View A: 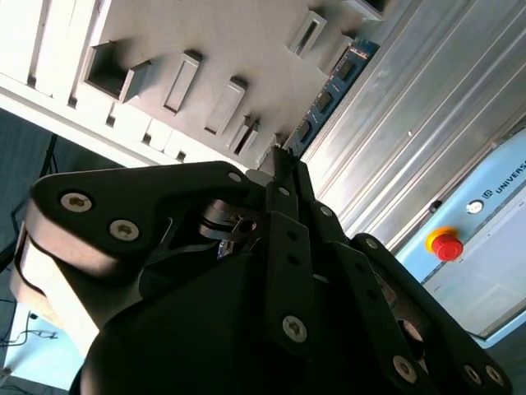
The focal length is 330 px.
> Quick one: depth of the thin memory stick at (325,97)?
Roughly 15.3 cm
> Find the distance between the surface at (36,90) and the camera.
Roughly 31.9 cm
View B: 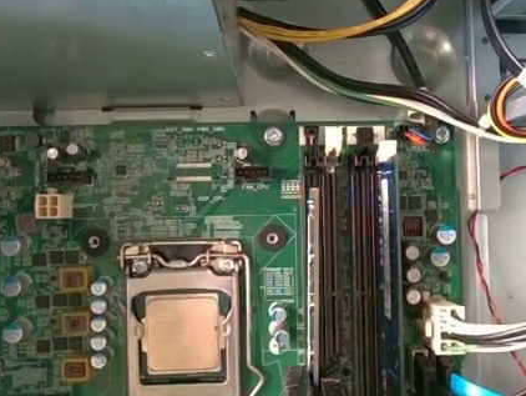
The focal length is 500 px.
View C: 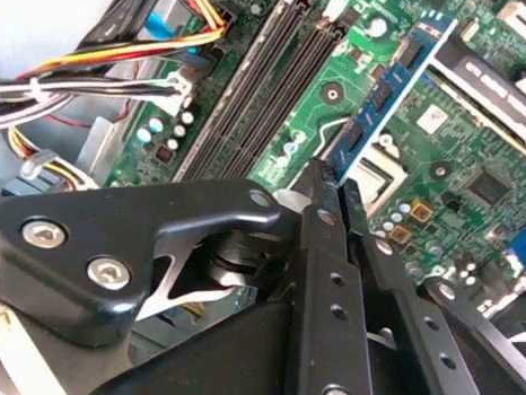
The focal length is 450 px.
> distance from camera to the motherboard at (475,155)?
Roughly 24.2 cm
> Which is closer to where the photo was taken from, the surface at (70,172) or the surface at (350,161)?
The surface at (350,161)
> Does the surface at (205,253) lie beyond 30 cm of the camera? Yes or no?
No
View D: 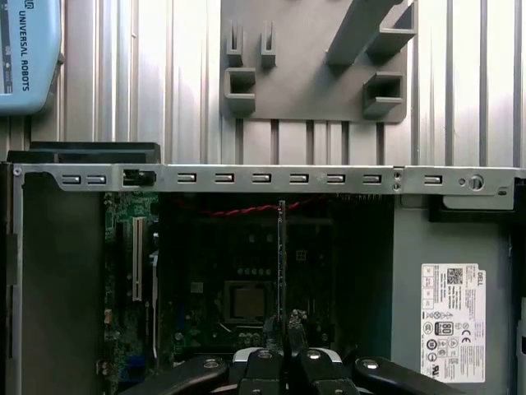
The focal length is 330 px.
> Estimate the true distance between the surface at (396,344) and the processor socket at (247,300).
Roughly 17.0 cm
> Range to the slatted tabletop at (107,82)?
Roughly 36.0 cm
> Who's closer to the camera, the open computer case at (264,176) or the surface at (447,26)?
The open computer case at (264,176)
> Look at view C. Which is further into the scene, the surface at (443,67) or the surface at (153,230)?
The surface at (443,67)
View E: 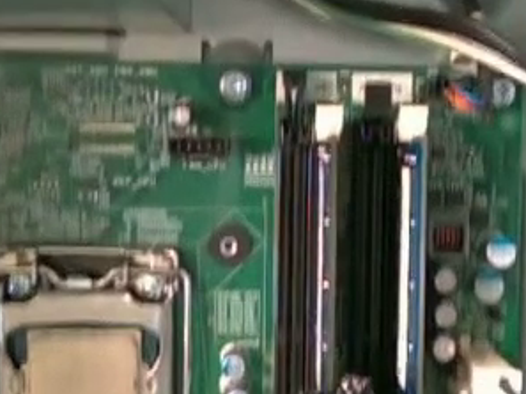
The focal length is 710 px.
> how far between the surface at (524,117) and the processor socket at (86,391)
Roughly 14.2 cm
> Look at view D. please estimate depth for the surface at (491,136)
Roughly 36.5 cm
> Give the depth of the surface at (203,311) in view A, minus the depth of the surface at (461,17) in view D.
-29.7 cm
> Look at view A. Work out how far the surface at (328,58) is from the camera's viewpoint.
Roughly 28.7 cm
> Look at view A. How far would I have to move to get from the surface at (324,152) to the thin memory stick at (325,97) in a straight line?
Roughly 19.7 cm
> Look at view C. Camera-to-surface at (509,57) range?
Roughly 21.6 cm
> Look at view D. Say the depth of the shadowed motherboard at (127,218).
Roughly 34.7 cm
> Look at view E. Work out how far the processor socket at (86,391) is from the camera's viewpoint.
Roughly 19.2 cm
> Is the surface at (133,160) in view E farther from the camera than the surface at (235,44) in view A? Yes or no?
No
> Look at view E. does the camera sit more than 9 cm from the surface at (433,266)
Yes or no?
Yes
